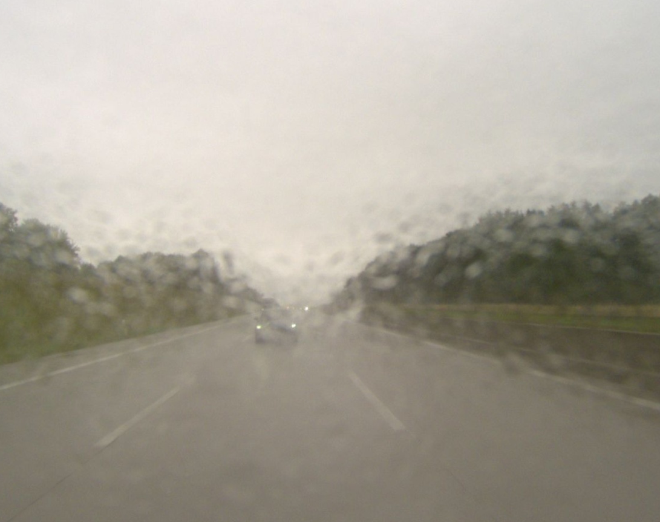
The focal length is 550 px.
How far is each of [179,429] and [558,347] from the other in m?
8.49

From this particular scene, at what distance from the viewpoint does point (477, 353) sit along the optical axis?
16587 mm

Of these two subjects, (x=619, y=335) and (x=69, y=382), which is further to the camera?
(x=69, y=382)

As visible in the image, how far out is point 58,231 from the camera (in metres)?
56.3

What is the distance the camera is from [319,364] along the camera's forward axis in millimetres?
14740

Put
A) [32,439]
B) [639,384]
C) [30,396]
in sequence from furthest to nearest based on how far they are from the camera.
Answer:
1. [30,396]
2. [639,384]
3. [32,439]

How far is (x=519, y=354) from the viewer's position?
13.9 meters

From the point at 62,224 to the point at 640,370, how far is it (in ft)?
193

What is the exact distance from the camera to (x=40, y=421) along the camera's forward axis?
8138 mm

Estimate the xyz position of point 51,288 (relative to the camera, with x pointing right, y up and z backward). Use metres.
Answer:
(-21.57, -2.23, -41.43)

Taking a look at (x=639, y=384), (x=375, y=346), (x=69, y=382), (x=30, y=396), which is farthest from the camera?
(x=375, y=346)

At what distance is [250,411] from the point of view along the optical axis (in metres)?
8.54

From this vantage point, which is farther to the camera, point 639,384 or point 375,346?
point 375,346

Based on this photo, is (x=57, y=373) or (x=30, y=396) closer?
(x=30, y=396)

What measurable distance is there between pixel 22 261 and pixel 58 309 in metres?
15.2

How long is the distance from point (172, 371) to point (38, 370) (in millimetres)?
4363

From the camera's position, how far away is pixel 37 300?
115 feet

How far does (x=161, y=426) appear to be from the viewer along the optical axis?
297 inches

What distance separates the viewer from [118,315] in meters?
41.9

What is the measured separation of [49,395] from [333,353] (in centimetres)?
934

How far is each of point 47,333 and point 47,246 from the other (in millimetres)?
28541

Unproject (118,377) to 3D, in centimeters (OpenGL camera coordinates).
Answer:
(-528, -291, -1319)

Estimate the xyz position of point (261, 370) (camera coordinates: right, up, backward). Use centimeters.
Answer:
(-181, -285, -1393)
